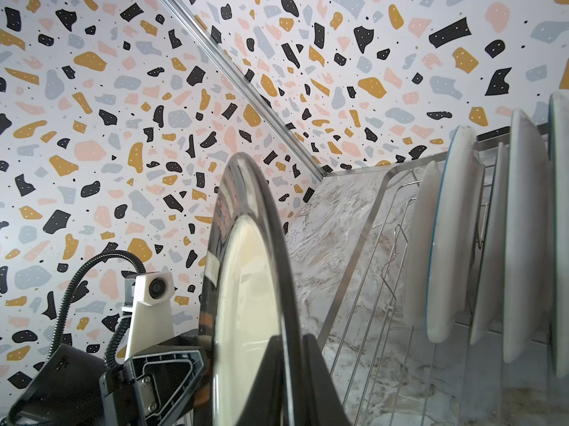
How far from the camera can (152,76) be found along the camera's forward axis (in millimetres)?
667

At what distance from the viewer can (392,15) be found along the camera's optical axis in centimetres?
37.8

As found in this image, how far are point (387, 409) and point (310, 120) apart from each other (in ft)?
2.101

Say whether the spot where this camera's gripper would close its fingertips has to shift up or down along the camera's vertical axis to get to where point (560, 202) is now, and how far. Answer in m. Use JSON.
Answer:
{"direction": "up", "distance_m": 0.055}

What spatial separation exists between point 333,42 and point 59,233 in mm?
756

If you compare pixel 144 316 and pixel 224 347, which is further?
pixel 144 316

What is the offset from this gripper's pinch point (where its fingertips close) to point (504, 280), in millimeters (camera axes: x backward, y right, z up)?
(-51, 136, 10)

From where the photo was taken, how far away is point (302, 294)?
0.531 meters

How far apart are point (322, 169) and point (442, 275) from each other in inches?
28.55

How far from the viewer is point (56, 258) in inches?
23.58

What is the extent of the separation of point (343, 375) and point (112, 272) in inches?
24.42

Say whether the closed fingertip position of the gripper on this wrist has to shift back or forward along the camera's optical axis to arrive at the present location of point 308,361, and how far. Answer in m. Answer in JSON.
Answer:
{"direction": "back", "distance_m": 0.017}

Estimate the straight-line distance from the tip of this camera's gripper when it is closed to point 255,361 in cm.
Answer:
8.5

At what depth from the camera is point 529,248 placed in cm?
13.6

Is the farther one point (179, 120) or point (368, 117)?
point (179, 120)

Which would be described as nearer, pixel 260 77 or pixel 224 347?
pixel 224 347

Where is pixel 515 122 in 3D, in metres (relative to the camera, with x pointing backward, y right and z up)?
(-0.161, 0.162, 0.060)

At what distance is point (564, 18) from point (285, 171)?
0.667 metres

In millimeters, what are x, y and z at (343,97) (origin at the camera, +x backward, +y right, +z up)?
(-566, 143, 260)

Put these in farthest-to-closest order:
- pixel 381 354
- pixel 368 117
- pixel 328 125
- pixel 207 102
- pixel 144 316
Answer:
1. pixel 207 102
2. pixel 328 125
3. pixel 368 117
4. pixel 381 354
5. pixel 144 316

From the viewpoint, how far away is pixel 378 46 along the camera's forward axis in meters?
0.427

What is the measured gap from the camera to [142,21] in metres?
0.647

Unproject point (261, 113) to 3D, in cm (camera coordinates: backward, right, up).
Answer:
(-78.7, -7.3, 31.0)

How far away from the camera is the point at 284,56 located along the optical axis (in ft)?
1.907

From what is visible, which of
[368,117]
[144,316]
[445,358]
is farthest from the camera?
[368,117]

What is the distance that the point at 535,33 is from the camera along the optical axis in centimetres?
29.3

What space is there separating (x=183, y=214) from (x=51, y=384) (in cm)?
50.2
